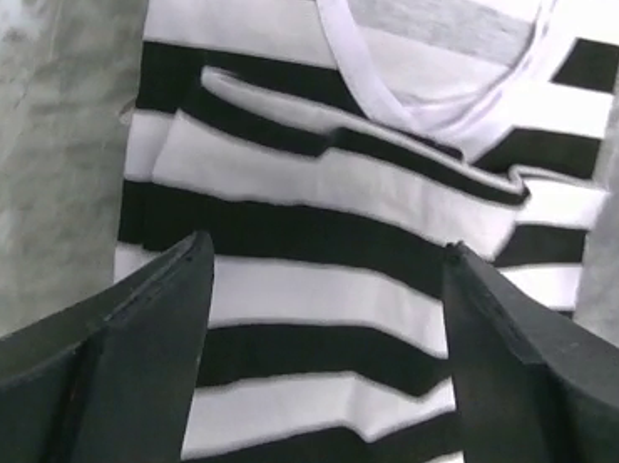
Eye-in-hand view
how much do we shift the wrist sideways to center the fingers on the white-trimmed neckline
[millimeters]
The arm's lateral step to align the jaws with the white-trimmed neckline is 50 millimetres to the right.
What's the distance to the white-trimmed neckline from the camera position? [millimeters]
From the lens, the white-trimmed neckline is about 242 millimetres away.
